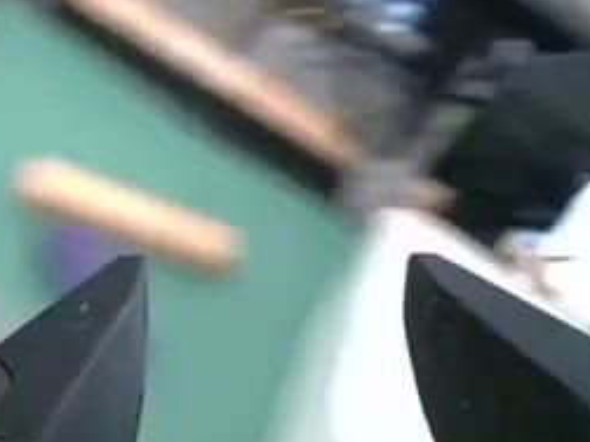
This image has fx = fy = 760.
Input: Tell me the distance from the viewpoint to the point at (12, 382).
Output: 6.7 cm.
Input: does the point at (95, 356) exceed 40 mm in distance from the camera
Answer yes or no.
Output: Yes.
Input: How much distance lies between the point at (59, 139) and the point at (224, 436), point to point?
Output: 18.7 cm.
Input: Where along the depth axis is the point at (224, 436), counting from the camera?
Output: 33.4 cm.
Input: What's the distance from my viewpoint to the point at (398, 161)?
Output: 60.8 cm.
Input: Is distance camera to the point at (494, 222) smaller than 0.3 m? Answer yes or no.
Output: No.
